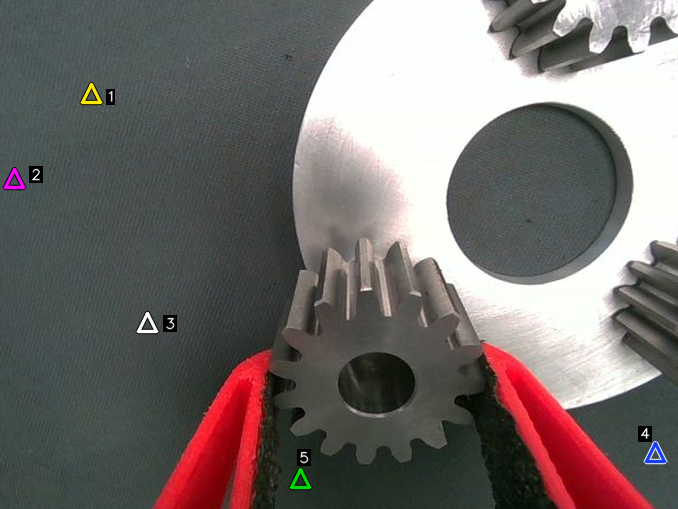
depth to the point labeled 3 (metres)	0.151
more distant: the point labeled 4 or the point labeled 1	point labeled 4
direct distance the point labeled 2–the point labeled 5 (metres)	0.144
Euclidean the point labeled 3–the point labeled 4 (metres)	0.184
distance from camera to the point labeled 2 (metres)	0.140
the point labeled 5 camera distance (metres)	0.163
